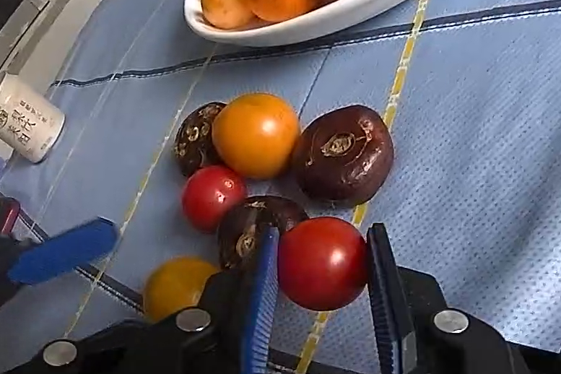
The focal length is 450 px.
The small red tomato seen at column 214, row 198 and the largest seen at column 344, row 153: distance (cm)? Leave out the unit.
6.1

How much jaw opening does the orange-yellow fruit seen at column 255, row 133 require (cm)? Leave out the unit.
3.8

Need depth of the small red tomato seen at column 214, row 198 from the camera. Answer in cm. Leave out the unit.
18.8

